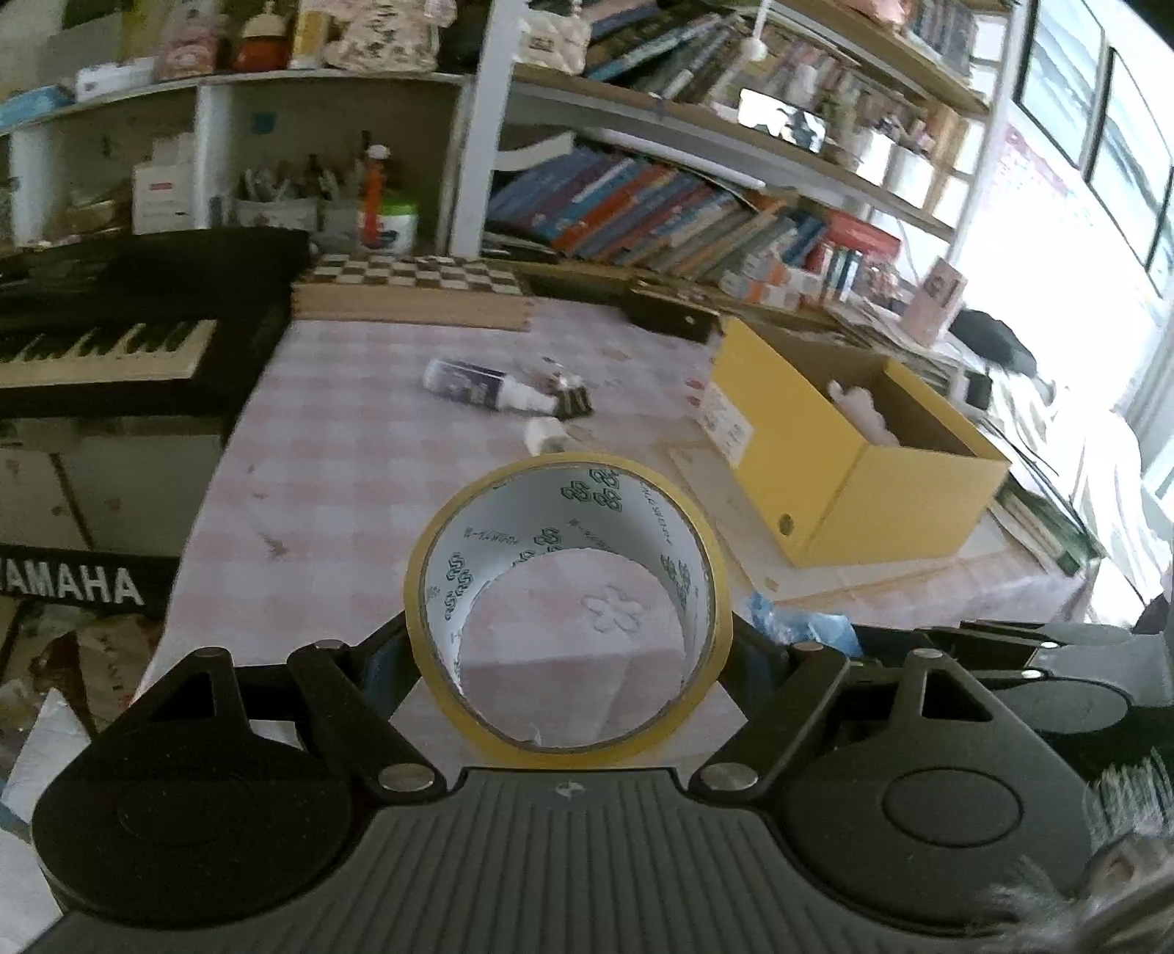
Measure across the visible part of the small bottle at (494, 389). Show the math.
Actual size ≈ 12.2 cm
Edges: (424, 372), (557, 406)
Apparent size = sqrt((557 - 424)^2 + (406 - 372)^2) = 137 px
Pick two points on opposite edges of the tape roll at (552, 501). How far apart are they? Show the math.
Actual size ≈ 7.3 cm
Edges: (411, 643), (726, 580)
Apparent size = sqrt((726 - 411)^2 + (643 - 580)^2) = 321 px
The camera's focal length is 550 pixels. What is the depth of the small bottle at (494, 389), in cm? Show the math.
Depth = focal length * actual size / apparent size = 550 * 12.2 / 137 = 49.0 cm
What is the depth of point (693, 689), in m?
0.11
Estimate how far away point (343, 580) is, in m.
0.30
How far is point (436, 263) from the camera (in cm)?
65.6
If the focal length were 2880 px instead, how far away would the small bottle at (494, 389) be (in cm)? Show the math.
Depth = focal length * actual size / apparent size = 2880 * 12.2 / 137 = 256.5 cm
